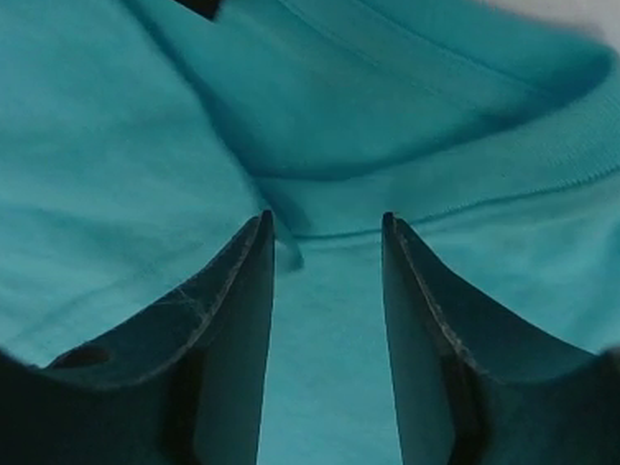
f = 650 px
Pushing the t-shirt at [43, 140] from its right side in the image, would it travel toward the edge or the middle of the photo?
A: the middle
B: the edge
B

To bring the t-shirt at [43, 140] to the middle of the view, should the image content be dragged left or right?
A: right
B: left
A

